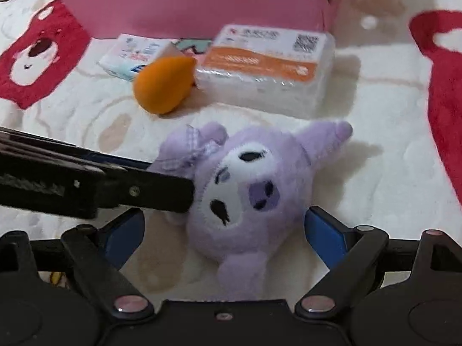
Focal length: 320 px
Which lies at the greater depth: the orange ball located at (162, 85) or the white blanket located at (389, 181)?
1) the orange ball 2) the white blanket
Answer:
1
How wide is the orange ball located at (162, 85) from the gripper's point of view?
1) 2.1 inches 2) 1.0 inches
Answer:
1
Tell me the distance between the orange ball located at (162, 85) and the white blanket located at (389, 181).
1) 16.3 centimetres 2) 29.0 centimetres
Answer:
1
